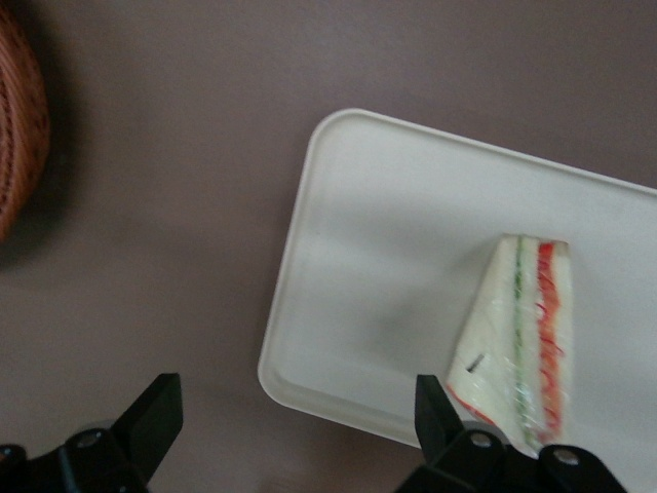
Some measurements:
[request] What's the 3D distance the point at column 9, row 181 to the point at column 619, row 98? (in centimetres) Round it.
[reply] Approximately 44cm
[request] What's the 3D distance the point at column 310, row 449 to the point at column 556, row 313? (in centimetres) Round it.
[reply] Approximately 27cm
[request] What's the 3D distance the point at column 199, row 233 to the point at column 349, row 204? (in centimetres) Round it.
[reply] Approximately 13cm
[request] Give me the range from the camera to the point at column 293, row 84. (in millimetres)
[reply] Approximately 301mm
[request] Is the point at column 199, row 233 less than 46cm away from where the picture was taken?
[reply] Yep
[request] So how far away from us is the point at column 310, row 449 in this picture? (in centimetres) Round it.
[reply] Approximately 40cm
